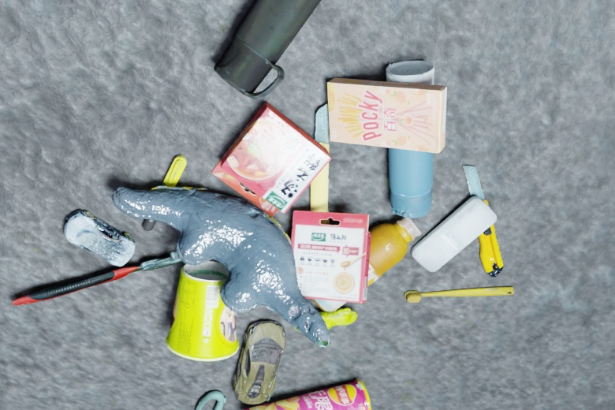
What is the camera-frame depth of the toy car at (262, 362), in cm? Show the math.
Edge pixels: (270, 319), (248, 404)
Physical size across the view: about 14.4 cm
Size in the image = sqrt((270 - 248)^2 + (404 - 319)^2) = 88 px
Focal length: about 720 px
Depth = focal length * physical size / size in the image = 720 * 14.4 / 88 = 117.8 cm
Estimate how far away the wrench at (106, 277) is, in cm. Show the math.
Edge pixels: (11, 301), (179, 258)
Physical size across the view: about 25.1 cm
Size in the image = sqrt((179 - 11)^2 + (301 - 258)^2) = 173 px
Depth = focal length * physical size / size in the image = 720 * 25.1 / 173 = 104.5 cm
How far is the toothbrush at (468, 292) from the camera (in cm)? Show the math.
Edge pixels: (404, 297), (513, 291)
Physical size across the view: about 18.0 cm
Size in the image = sqrt((513 - 404)^2 + (297 - 291)^2) = 109 px
Depth = focal length * physical size / size in the image = 720 * 18.0 / 109 = 118.9 cm
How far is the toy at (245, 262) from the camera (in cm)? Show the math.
Edge pixels: (154, 190), (327, 346)
Physical size across the view: about 32.2 cm
Size in the image = sqrt((327 - 154)^2 + (346 - 190)^2) = 233 px
Depth = focal length * physical size / size in the image = 720 * 32.2 / 233 = 99.5 cm
